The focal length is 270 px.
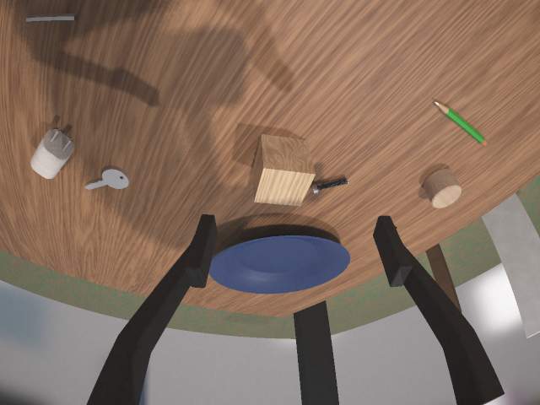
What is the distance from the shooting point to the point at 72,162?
0.196 m

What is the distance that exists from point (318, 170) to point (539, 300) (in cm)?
115.2

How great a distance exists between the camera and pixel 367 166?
228mm

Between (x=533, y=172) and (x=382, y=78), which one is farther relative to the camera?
(x=533, y=172)

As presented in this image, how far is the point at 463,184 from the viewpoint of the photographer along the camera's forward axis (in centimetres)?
25.7

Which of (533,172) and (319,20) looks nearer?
(319,20)

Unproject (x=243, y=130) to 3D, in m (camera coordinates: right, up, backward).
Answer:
(-0.019, 0.052, -0.191)

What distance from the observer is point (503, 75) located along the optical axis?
14.5cm

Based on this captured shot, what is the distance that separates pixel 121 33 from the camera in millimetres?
121

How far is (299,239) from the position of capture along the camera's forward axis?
313 mm

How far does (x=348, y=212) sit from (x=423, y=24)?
0.660ft

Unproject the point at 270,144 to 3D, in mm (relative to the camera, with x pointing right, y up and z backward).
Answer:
(0, 41, -189)

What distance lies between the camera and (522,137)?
0.645 feet

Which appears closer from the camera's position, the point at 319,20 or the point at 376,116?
the point at 319,20

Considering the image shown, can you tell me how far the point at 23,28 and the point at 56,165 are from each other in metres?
0.110

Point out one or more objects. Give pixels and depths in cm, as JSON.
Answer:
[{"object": "key", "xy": [111, 179], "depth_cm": 21.3}, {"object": "plug", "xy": [51, 153], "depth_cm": 15.6}, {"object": "bolt", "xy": [328, 184], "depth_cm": 23.7}, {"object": "plate", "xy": [279, 264], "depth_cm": 36.8}, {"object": "cube", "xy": [282, 170], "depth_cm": 17.6}, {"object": "pencil", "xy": [462, 123], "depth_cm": 18.0}]

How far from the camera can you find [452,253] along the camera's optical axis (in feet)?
7.499

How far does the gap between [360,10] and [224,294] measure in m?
0.471
